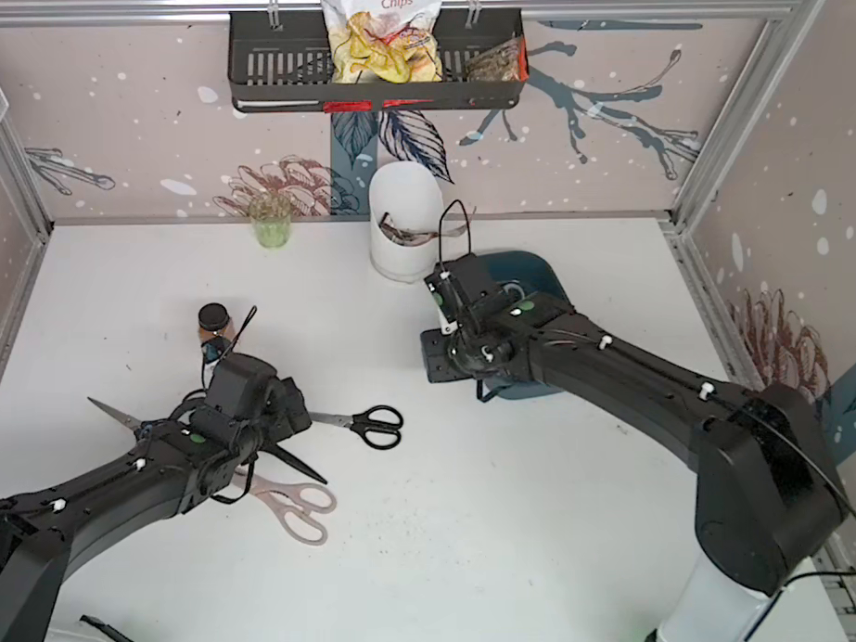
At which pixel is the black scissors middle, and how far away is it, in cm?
(379, 424), 96.5 cm
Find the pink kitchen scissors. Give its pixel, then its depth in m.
(296, 507), 0.894 m
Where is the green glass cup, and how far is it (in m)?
(271, 234), 1.147 m
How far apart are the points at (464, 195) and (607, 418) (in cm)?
70.3
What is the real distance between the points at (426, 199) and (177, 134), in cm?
44.0
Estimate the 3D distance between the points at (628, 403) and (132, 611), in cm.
63.4
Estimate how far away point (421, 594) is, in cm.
83.1
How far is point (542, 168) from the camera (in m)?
1.220
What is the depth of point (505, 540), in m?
0.866
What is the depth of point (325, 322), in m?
1.076
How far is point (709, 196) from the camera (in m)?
1.198
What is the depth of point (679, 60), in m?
1.065
